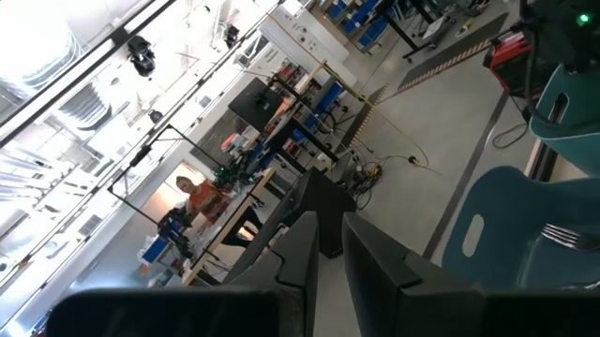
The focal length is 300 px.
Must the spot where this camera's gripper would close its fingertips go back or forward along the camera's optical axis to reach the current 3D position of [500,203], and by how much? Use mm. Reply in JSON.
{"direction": "forward", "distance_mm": 296}

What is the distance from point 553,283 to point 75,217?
15.181 feet

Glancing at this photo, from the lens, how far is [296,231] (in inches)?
3.38

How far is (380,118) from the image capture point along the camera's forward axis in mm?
3886

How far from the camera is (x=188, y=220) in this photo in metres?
3.17

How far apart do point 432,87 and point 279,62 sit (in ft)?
8.52

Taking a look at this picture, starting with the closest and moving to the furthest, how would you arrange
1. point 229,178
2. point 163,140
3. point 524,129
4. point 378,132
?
1. point 524,129
2. point 229,178
3. point 378,132
4. point 163,140

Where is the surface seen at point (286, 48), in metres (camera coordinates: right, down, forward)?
(-0.268, -2.025, 4.971)

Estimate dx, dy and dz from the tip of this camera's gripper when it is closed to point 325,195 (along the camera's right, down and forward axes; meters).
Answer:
(0.197, 0.195, 2.629)

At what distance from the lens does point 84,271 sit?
3696 millimetres

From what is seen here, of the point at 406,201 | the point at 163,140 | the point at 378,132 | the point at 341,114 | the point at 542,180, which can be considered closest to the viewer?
the point at 542,180

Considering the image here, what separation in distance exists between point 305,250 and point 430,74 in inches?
155.29

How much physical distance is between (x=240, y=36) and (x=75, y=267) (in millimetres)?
3894

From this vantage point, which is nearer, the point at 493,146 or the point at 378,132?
the point at 493,146

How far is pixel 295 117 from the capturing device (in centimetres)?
357.4

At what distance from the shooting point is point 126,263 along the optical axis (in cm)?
384.3

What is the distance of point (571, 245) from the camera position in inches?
14.52

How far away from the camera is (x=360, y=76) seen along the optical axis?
17.620 feet

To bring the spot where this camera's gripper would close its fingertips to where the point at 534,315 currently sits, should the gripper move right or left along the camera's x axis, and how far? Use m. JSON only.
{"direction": "right", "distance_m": 0.017}

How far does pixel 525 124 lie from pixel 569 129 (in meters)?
1.78

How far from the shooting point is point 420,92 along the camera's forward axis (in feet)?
11.34

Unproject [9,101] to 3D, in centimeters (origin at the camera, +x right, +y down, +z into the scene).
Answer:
(-221.2, -52.8, 227.1)

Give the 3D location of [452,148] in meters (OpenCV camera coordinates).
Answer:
(1.143, -0.176, 2.308)

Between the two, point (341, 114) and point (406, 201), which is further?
point (341, 114)

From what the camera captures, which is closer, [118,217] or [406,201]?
[406,201]

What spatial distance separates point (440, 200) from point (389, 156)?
1.06 meters

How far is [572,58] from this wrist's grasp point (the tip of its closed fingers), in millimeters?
404
